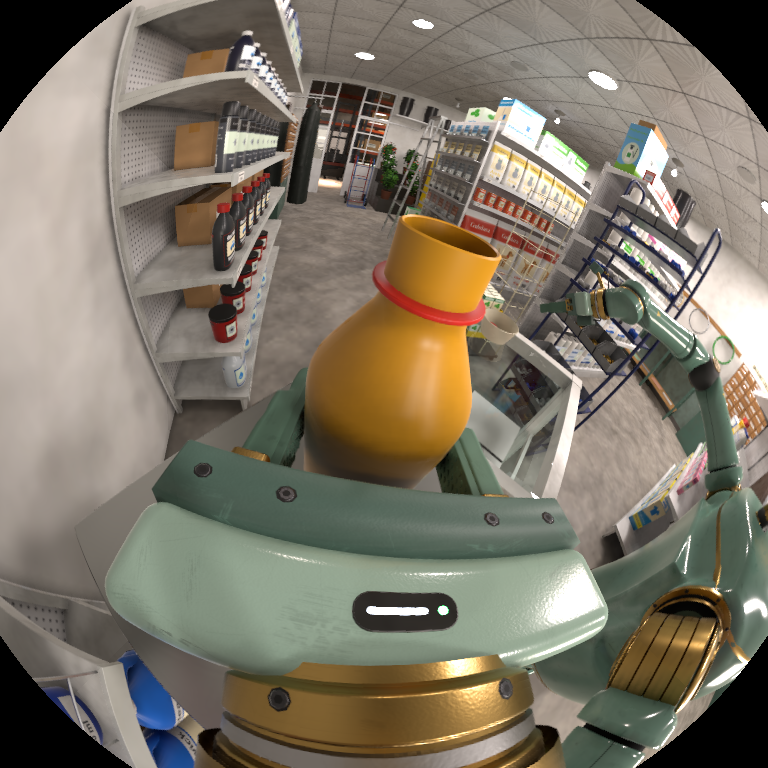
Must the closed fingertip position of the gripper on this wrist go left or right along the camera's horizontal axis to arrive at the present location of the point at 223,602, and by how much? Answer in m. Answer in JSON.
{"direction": "left", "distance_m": 0.020}

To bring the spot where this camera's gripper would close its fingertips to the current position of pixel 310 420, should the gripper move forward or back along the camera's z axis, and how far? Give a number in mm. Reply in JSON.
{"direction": "back", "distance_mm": 57}

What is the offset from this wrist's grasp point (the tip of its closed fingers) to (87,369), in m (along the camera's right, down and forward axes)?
(-0.907, -0.052, 0.344)

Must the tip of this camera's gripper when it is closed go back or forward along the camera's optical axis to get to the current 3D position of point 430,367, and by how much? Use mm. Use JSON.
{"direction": "back", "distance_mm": 79}

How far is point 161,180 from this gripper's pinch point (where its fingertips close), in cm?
98.1

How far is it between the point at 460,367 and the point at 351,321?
0.036 metres

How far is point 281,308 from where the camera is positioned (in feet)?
6.695

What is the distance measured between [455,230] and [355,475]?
0.287 feet

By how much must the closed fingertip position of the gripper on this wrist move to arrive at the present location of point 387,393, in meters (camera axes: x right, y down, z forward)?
(0.006, -0.005, -0.078)

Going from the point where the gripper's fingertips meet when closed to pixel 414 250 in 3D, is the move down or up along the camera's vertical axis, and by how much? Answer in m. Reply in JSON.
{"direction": "up", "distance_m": 0.038}

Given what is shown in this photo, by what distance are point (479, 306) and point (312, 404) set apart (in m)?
0.060

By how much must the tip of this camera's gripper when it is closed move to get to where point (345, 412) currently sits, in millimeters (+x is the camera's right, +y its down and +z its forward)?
(-6, 0, -73)

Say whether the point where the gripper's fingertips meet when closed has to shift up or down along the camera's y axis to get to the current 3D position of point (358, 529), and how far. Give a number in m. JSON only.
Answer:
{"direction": "down", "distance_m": 0.022}

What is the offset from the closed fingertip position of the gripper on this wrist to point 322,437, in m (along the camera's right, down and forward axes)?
(-0.015, 0.010, -0.062)

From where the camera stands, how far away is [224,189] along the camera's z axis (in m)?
1.002

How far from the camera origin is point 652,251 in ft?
2.446

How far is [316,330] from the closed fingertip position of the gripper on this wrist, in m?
1.914

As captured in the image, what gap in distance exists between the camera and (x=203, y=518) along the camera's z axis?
0.042 m

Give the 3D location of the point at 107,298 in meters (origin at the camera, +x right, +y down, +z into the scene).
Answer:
(-0.936, -0.289, 0.567)

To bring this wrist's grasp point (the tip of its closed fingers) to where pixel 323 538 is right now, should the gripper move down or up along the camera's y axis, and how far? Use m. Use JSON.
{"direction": "down", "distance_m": 0.022}
